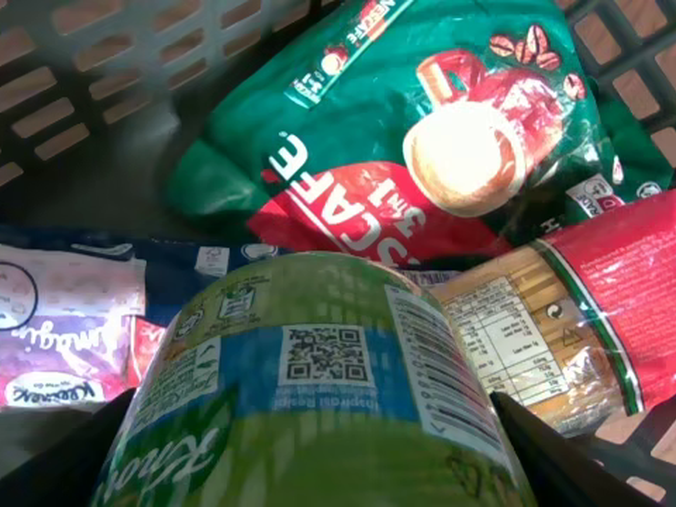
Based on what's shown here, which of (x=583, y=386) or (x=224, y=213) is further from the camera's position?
(x=224, y=213)

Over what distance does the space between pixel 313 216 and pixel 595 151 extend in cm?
12.7

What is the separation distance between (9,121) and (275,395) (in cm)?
18.5

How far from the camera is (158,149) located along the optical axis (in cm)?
23.7

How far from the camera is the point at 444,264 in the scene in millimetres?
221

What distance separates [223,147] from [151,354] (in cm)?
10.1

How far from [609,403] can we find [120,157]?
0.236 meters

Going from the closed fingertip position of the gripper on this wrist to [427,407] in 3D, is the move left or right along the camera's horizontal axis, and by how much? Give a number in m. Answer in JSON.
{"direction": "right", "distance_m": 0.017}

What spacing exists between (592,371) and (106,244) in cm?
18.4

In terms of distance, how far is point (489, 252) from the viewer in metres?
0.220

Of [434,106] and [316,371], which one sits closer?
[316,371]

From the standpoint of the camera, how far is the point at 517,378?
5.89 inches

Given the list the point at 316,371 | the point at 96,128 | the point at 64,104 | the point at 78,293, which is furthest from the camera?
the point at 96,128

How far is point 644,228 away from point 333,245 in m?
0.125

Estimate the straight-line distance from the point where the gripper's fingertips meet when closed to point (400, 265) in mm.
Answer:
134

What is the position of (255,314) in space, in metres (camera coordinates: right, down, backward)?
(-0.014, 0.010, -0.075)

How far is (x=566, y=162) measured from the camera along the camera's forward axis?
0.200 m

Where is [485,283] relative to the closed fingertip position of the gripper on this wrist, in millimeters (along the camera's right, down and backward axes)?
(57, -23, -70)

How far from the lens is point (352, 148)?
0.676 ft

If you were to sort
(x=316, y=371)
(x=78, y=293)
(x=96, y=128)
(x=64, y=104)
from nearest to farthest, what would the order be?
(x=316, y=371), (x=78, y=293), (x=64, y=104), (x=96, y=128)

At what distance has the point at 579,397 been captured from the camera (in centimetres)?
14.7

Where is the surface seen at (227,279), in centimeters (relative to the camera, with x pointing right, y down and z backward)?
(-2.2, 0.5, -8.9)

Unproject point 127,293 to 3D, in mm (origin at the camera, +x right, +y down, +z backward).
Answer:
(-82, 16, -175)

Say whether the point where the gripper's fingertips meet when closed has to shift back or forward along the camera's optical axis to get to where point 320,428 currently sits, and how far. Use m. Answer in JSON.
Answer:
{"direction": "back", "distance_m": 0.039}

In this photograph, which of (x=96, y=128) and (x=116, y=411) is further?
(x=96, y=128)

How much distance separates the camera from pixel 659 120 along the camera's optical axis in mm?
228

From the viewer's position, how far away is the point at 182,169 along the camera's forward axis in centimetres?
22.4
